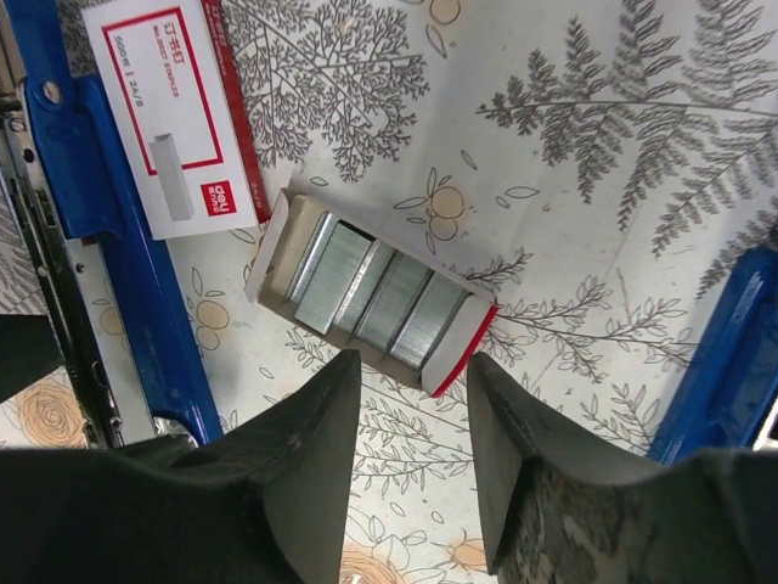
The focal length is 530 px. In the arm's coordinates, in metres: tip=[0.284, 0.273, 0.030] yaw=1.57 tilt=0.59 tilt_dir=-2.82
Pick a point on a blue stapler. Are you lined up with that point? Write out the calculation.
Blue stapler: at (40, 110)
Spot straight below the gripper: (425, 339)
Gap right in the picture ≈ -0.106 m
Gap up in the picture ≈ 0.069 m
Picture right, in the arm's axes = (cos(yaw), sin(yaw)) = (cos(1.57), sin(1.57)) = (0.001, 1.000)
Picture up, in the arm's axes = (-sin(yaw), cos(yaw)) = (-1.000, 0.001)
Move = gap right × picture right + gap up × picture up = -0.106 × (0.001, 1.000) + 0.069 × (-1.000, 0.001) = (-0.069, -0.106) m
Target = tip + move = (0.284, 0.273) + (-0.069, -0.106) = (0.215, 0.167) m
Distance to move = √((-0.069)² + (-0.106)²) = 0.126 m
Lined up (within 0.02 m)? 0.126 ≥ 0.02, so no
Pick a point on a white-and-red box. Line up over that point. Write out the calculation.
White-and-red box: at (158, 39)
Spot straight below the gripper: (425, 339)
Gap right in the picture ≈ -0.075 m
Gap up in the picture ≈ 0.088 m
Picture right, in the arm's axes = (cos(yaw), sin(yaw)) = (cos(1.57), sin(1.57)) = (0.001, 1.000)
Picture up, in the arm's axes = (-sin(yaw), cos(yaw)) = (-1.000, 0.001)
Move = gap right × picture right + gap up × picture up = -0.075 × (0.001, 1.000) + 0.088 × (-1.000, 0.001) = (-0.088, -0.075) m
Target = tip + move = (0.284, 0.273) + (-0.088, -0.075) = (0.196, 0.198) m
Distance to move = √((-0.088)² + (-0.075)²) = 0.116 m
Lined up to begin with (within 0.02 m)? 0.116 ≥ 0.02, so no
